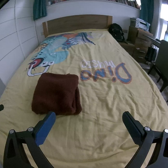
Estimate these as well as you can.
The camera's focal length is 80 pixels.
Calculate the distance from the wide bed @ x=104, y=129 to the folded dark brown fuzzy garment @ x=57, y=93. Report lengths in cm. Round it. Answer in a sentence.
The distance from the wide bed @ x=104, y=129 to the folded dark brown fuzzy garment @ x=57, y=93 is 25 cm.
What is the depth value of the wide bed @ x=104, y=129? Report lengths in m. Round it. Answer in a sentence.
From the viewpoint of this photo, the wide bed @ x=104, y=129 is 0.28 m away.
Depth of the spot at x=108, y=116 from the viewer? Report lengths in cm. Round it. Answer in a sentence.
Seen from the camera, the spot at x=108, y=116 lies at a depth of 32 cm.
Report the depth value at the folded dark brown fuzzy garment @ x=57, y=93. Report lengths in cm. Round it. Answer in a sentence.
The folded dark brown fuzzy garment @ x=57, y=93 has a depth from the camera of 34 cm.
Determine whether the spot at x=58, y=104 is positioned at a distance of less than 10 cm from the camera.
nope
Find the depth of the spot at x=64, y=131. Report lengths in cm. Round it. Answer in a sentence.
The range from the camera to the spot at x=64, y=131 is 29 cm.
